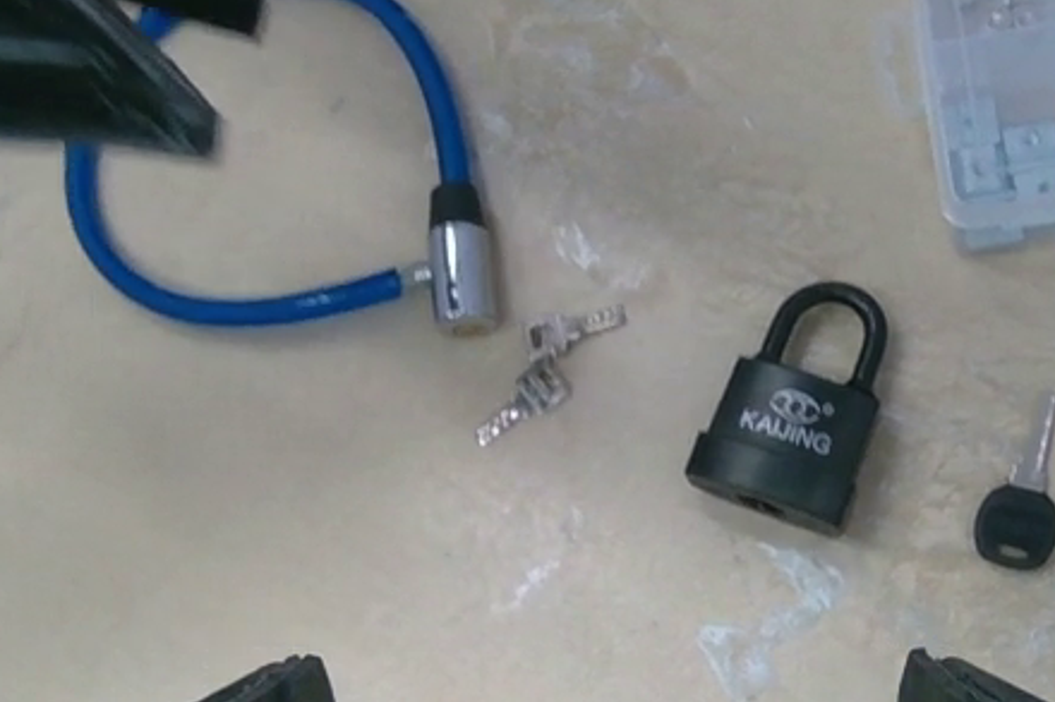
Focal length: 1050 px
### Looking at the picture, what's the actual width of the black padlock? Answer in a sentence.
The physical width of the black padlock comes out to 5.1 cm.

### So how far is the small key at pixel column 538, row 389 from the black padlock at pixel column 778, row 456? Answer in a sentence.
From the small key at pixel column 538, row 389 to the black padlock at pixel column 778, row 456 it is 10.6 cm.

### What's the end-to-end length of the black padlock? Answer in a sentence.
The actual length of the black padlock is close to 9.0 cm.

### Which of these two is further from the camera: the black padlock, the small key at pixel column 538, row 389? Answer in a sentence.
As for the black padlock and the small key at pixel column 538, row 389, the farther away is the small key.

